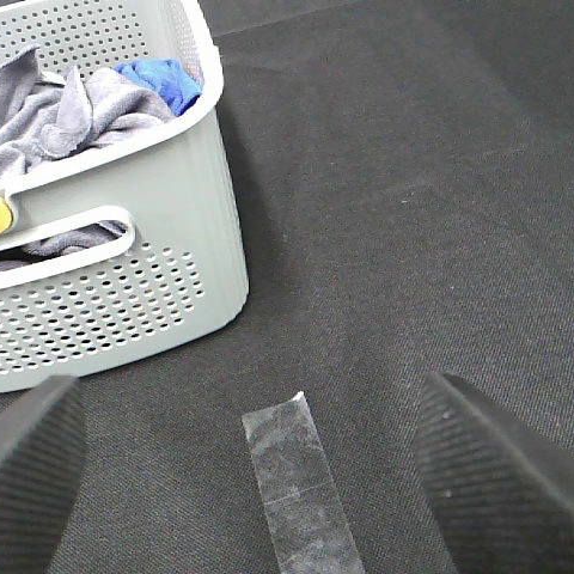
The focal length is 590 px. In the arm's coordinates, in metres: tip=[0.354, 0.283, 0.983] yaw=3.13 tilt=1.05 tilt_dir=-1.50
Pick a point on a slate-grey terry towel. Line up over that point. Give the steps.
Slate-grey terry towel: pixel (26, 120)
Where the gripper would land: below the image
Offset right in the image ~ -0.192 m
Offset up in the image ~ 0.322 m
Image right, in the arm's axes = (cos(yaw), sin(yaw)) = (cos(3.13), sin(3.13)) = (-1.000, 0.012)
Image up, in the arm's axes = (-sin(yaw), cos(yaw)) = (-0.012, -1.000)
Move = offset right * image right + offset up * image up = -0.192 * (-1.000, 0.012) + 0.322 * (-0.012, -1.000) = (0.188, -0.324) m
Target = tip + move = (0.354, 0.283) + (0.188, -0.324) = (0.542, -0.041) m
Length of the move = sqrt(0.188**2 + (-0.324)**2) = 0.375 m
Lined up before the move (within 0.02 m)? 0.375 >= 0.02, so no
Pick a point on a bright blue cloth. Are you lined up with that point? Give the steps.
Bright blue cloth: pixel (163, 81)
Where the gripper would land: below the image
Offset right in the image ~ -0.094 m
Offset up in the image ~ 0.385 m
Image right, in the arm's axes = (cos(yaw), sin(yaw)) = (cos(3.13), sin(3.13)) = (-1.000, 0.012)
Image up, in the arm's axes = (-sin(yaw), cos(yaw)) = (-0.012, -1.000)
Move = offset right * image right + offset up * image up = -0.094 * (-1.000, 0.012) + 0.385 * (-0.012, -1.000) = (0.089, -0.386) m
Target = tip + move = (0.354, 0.283) + (0.089, -0.386) = (0.443, -0.103) m
Length of the move = sqrt(0.089**2 + (-0.386)**2) = 0.396 m
Lined up (within 0.02 m)? 0.396 >= 0.02, so no
